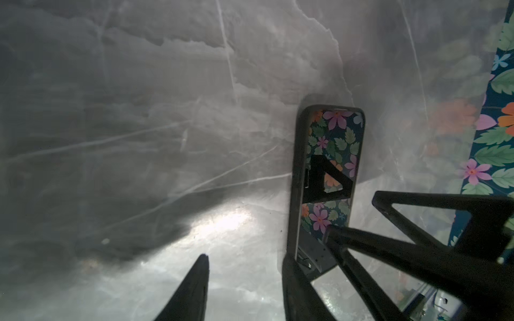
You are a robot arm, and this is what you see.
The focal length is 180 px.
Query: How much should the end effector move right or left, up or down, and forward or back to get to the dark phone case near <300, 155>?
Result: To get to the dark phone case near <300, 155>: 45 millimetres to the right, 28 millimetres up and 69 millimetres forward.
